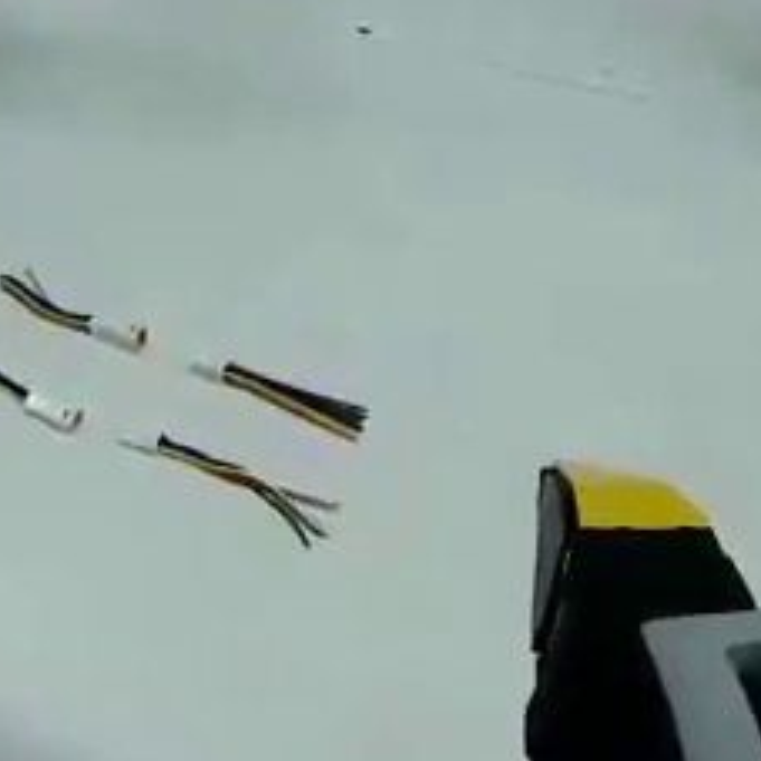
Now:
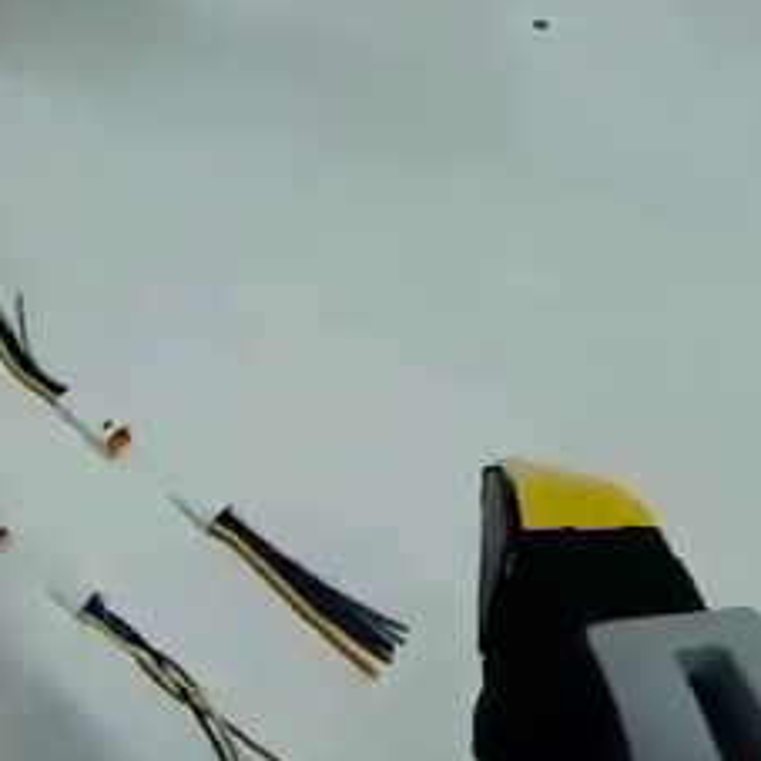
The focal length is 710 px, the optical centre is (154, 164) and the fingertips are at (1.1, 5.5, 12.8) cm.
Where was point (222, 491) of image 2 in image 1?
[222, 353]
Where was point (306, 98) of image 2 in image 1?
[199, 104]
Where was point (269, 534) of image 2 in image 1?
[259, 371]
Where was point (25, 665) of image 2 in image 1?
[125, 495]
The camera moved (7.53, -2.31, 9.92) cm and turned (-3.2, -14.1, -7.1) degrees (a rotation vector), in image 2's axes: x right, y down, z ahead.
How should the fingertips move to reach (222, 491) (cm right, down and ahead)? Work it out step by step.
Same point in image 1: (222, 353)
Lens distortion: significant, but it mostly cancels in the depth
With the camera's turn undone = (222, 353) rotated by (3.2, 14.1, 7.1) degrees = (381, 338)
Parallax in x = 381 − 222 = 159 px
Pixels from centre = 381 − 154 = 227 px
Depth = (focal length × move right − pixels from centre × move ahead) ÷ parallax = (710 × 7.53 − 227 × 9.92) ÷ 159 = (5346.3 − 2251.84) ÷ 159 = 3094.46 ÷ 159 = 19.5 cm
Right of the camera ≈ 2.0 cm
Down from the camera ≈ 9.8 cm
Offset = (right, down, depth) − fingertips = (2.0, 9.8, 19.5) − (1.1, 5.5, 12.8) = (0.9, 4.3, 6.7) cm
Between the fingers? no
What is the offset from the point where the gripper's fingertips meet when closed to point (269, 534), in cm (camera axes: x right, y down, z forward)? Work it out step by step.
Same point in image 1: (259, 371)
Lens distortion: too large to triangulate
Depth ≈ 18.5 cm
Right of the camera ≈ 3.4 cm
Down from the camera ≈ 10.8 cm
Offset = (right, down, depth) − fingertips = (3.4, 10.8, 18.5) − (1.1, 5.5, 12.8) = (2.3, 5.3, 5.7) cm
Between the fingers? no
